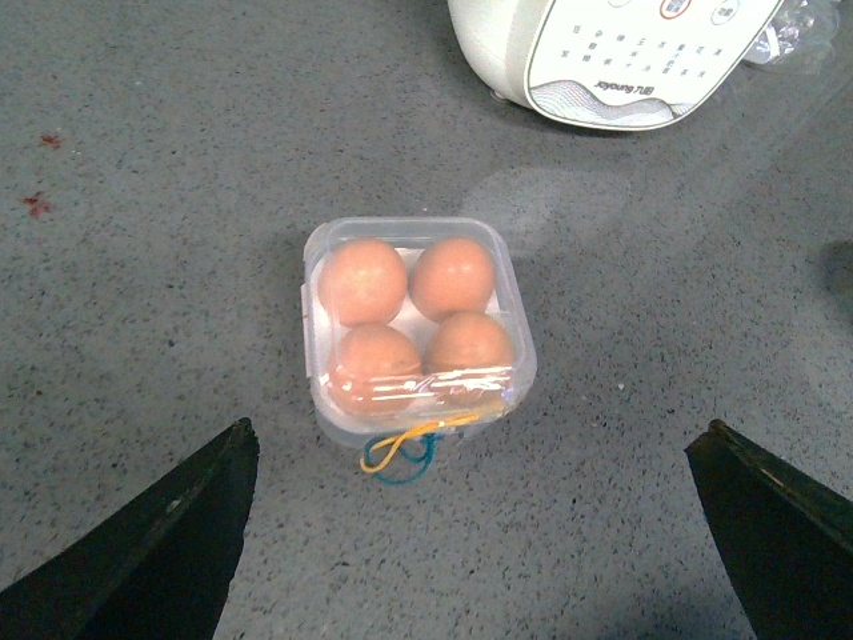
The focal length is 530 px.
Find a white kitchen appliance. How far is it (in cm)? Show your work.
Position in the image: (632, 66)
Edges: (471, 65), (736, 65)
Span in pixels = 736 - 471 = 265 px
Actual span: about 18.4 cm
Distance = focal length * actual span / span in pixels = 530 * 18.4 / 265 = 36.8 cm
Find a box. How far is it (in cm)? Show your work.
Position in the image: (433, 394)
Edges: (304, 338), (524, 313)
Span in pixels = sqrt((524 - 304)^2 + (338 - 313)^2) = 221 px
Actual span: about 9.8 cm
Distance = focal length * actual span / span in pixels = 530 * 9.8 / 221 = 23.5 cm
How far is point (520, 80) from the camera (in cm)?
36.1
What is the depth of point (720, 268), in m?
0.384
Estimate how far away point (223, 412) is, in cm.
25.2
